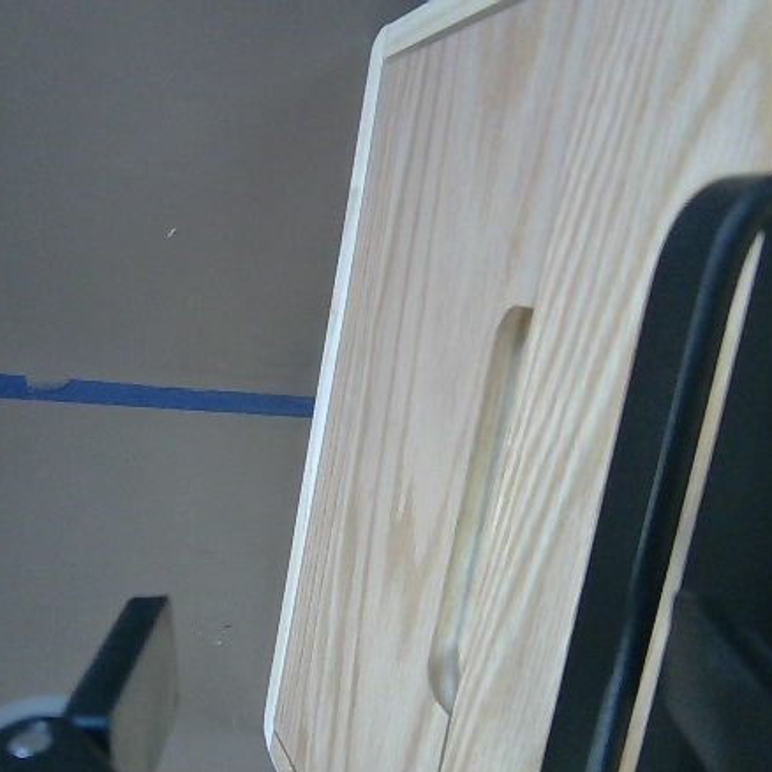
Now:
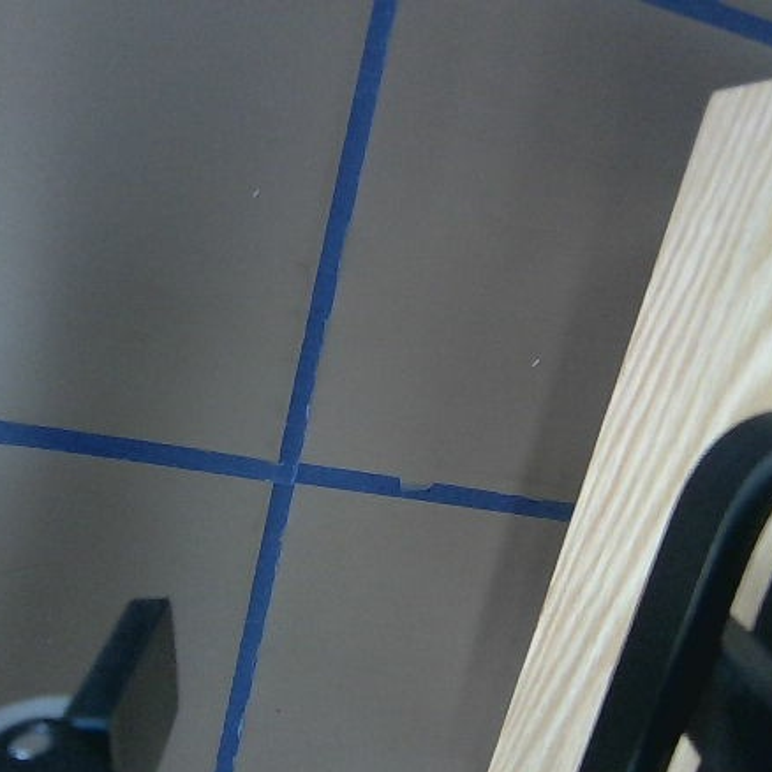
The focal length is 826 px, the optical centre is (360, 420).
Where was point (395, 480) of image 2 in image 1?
[19, 379]
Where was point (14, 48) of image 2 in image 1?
out of view
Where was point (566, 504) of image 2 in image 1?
[242, 393]
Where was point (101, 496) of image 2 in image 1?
out of view
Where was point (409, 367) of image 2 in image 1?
[13, 243]
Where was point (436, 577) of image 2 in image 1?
[91, 491]
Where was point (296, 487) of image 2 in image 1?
out of view
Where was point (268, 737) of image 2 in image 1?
out of view
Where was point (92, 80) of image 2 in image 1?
out of view
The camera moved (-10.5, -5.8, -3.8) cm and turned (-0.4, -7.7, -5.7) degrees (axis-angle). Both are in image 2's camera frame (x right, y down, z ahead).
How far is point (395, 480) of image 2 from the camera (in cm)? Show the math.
Match in image 1: (19, 379)
Lens distortion: small
Without the rotation = (19, 379) rotated by (0.4, 7.7, 5.7) degrees = (148, 348)
Disparity in x = 148 − 395 = -247 px
Pixels from centre = 148 − 360 = -212 px
Depth = (focal length × move right − pixels from centre × move ahead) / disparity = (826 × (-10.5) − (-212) × (-3.8)) / (-247) = (-8673 − 805.6) / (-247) = -9478.6 / (-247) = 38.4 cm
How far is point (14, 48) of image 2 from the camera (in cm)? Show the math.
Match in image 1: out of view, so can't triangulate
Estimated depth ≈ 30.9 cm
